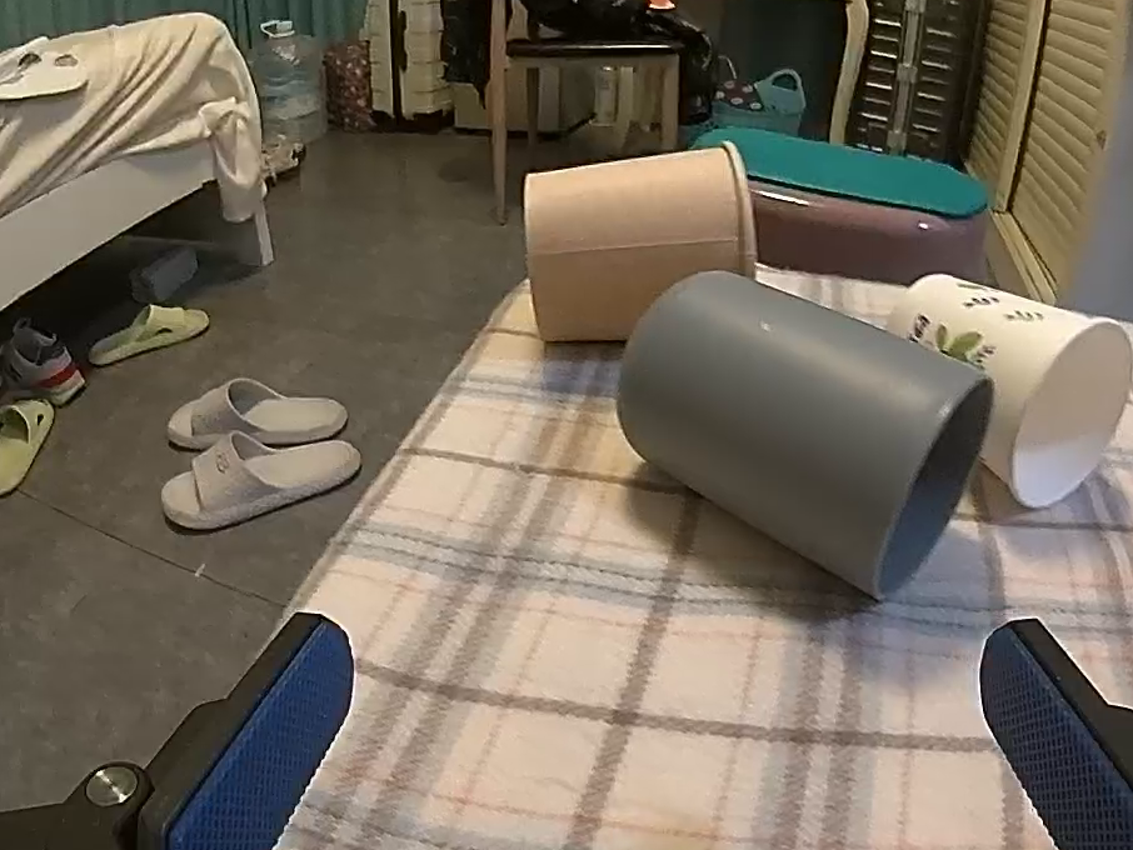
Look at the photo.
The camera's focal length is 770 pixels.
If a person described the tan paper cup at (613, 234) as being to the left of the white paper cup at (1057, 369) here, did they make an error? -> No
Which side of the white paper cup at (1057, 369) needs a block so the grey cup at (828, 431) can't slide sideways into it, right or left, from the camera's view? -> Left
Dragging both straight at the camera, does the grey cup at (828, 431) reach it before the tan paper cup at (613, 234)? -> Yes
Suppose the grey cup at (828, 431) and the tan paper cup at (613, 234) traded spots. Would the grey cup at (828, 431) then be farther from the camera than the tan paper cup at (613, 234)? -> Yes
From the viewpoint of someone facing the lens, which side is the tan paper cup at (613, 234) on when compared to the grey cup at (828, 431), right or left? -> Right
